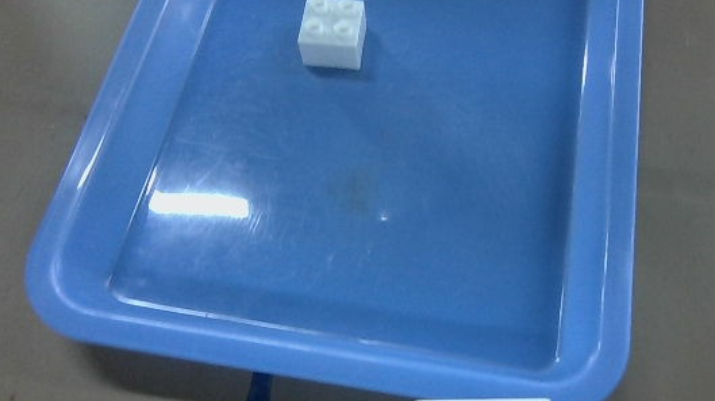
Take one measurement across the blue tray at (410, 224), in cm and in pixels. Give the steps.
Real size ≈ 26.8 cm
Edge pixels: (75, 147), (636, 168)
Size in pixels = √((636 − 75)² + (168 − 147)²) = 561 px
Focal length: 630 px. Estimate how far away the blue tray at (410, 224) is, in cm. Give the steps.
Distance = focal length × real size ÷ size in pixels = 630 × 26.8 ÷ 561 = 30.1 cm
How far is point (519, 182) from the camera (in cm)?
32.9
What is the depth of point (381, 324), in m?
0.298
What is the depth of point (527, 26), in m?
0.370
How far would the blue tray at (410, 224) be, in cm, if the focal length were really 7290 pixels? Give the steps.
Distance = focal length × real size ÷ size in pixels = 7290 × 26.8 ÷ 561 = 348.3 cm
